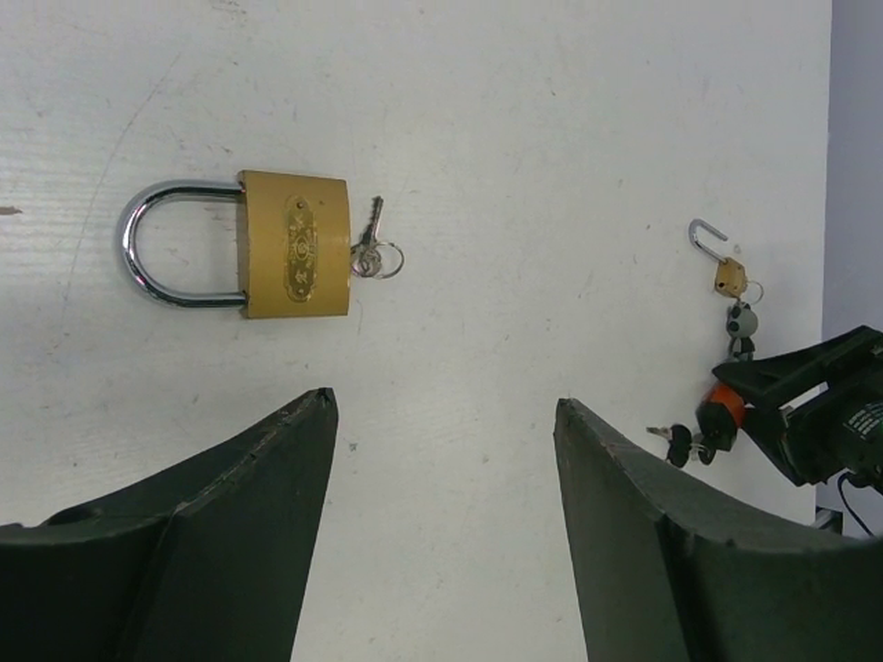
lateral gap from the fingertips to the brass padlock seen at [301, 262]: Left: 0.072 m
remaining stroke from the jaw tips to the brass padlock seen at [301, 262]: 0.121 m
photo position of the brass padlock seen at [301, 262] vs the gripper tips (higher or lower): Higher
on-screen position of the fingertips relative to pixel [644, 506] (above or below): Above
